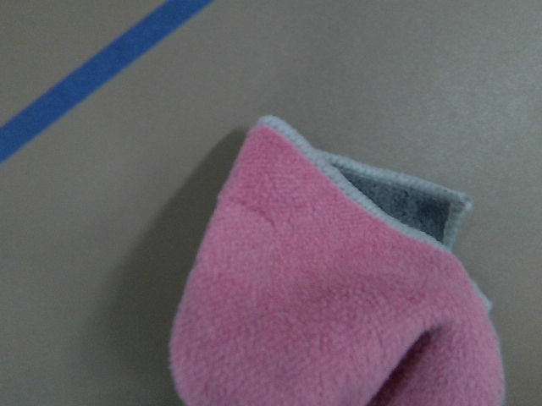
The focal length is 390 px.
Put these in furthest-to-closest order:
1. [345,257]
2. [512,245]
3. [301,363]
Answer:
[512,245], [345,257], [301,363]

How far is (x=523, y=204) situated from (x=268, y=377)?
0.452 feet

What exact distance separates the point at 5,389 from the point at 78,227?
0.068 meters

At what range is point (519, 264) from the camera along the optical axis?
0.171 metres

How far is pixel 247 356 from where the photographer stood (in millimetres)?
105

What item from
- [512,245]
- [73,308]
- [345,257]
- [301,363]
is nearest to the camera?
[301,363]

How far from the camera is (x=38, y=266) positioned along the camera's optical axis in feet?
0.486

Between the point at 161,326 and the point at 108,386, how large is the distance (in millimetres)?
30

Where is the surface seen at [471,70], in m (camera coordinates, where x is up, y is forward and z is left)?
(0.056, 0.166, -0.084)

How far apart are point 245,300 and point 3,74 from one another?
0.123 m

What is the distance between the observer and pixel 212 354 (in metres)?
0.107

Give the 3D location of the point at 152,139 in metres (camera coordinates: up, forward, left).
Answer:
(0.024, 0.151, 0.046)

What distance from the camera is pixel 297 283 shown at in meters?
0.121

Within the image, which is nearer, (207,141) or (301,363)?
(301,363)

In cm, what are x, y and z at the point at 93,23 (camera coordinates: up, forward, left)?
(6.7, 14.7, 6.7)

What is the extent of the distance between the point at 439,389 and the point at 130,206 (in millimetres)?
120

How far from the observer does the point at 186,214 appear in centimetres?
15.3

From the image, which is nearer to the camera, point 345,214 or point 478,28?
point 345,214

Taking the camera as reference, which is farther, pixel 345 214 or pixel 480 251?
pixel 480 251

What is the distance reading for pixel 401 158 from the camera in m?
0.163

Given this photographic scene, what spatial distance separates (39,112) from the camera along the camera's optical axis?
0.477ft

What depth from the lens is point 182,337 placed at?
0.365 ft

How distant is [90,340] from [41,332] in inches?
0.71
